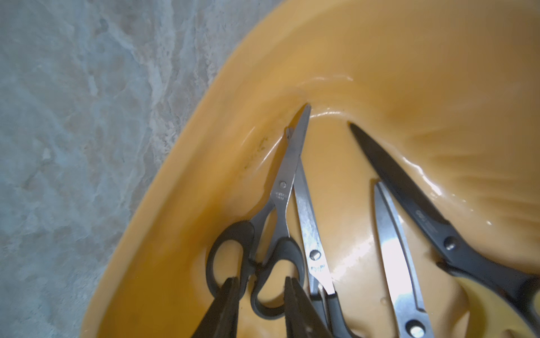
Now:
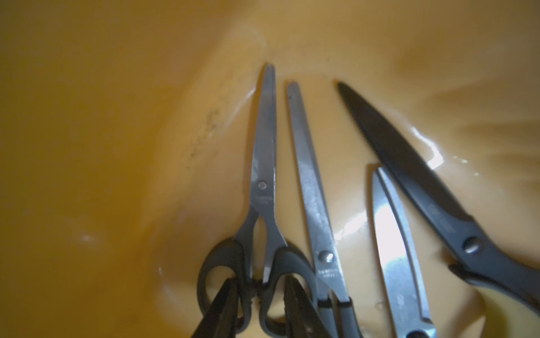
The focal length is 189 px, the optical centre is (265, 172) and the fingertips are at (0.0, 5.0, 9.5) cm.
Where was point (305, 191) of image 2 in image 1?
[298, 203]
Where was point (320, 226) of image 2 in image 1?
[310, 229]
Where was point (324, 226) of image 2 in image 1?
[313, 229]
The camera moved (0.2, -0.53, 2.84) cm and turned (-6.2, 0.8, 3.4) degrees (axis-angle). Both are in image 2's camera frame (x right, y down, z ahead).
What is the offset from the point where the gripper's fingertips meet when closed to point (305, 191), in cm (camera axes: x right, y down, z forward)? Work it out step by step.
Same point in image 1: (298, 203)
Lens distortion: small, but non-square pixels can throw off triangulation
Estimated depth ≈ 9.4 cm
Right of the camera = (x - centre x) · depth / focal length = (305 - 265) · 9.4 / 189 = 2.0 cm
Down from the camera = (y - centre y) · depth / focal length = (191 - 172) · 9.4 / 189 = 0.9 cm
From the fingertips = (right, down, depth) - fingertips = (2.0, 0.9, 9.4) - (0.0, 5.0, 9.5) = (2.0, -4.1, -0.1) cm
Between the fingers? no
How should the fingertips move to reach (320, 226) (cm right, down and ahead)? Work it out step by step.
Same point in image 1: (310, 229)
Lens distortion: small
Without the rotation = (310, 229) rotated by (6.2, -0.8, -3.4) degrees = (309, 205)
Disparity in y = 205 - 226 = -21 px
Pixels from centre = 205 - 172 = 33 px
Depth = (focal length · move down - pixels from centre · move ahead) / disparity = (189 · (-0.53) - 33 · 2.84) / (-21) = (-100.17 - 93.72) / (-21) = -193.89 / (-21) = 9.2 cm
Right of the camera ≈ 2.7 cm
Down from the camera ≈ 2.4 cm
From the fingertips = (right, down, depth) - fingertips = (2.7, 2.4, 9.2) - (0.0, 5.0, 9.5) = (2.7, -2.6, -0.3) cm
Between the fingers? no
